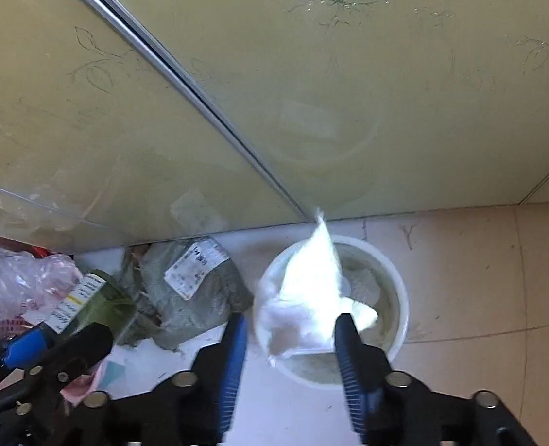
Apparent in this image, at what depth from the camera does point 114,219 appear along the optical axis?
1.405 feet

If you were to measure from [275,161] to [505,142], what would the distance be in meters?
0.207

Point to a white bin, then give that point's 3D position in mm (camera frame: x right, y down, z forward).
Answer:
[393, 288], at (132, 71, 303)

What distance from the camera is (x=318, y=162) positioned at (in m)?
0.261

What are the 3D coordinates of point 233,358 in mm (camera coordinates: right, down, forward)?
(-13, 43, 88)

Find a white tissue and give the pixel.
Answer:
(311, 302)

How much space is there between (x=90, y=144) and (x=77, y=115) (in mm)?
43

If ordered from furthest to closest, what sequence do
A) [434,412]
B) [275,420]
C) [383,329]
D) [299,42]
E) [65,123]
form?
[275,420] > [383,329] > [65,123] > [299,42] > [434,412]

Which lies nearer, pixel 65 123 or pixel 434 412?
pixel 434 412

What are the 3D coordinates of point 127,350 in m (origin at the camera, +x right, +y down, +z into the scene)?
(-0.363, 0.302, 0.612)

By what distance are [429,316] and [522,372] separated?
0.671 ft

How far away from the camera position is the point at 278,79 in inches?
6.27

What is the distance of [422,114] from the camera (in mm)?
179

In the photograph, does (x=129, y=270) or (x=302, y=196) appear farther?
(x=129, y=270)

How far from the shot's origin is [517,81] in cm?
12.2

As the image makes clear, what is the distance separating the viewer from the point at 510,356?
0.323m

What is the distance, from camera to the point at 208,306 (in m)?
0.510

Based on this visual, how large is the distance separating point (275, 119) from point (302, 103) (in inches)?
1.03

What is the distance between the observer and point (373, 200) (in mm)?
351
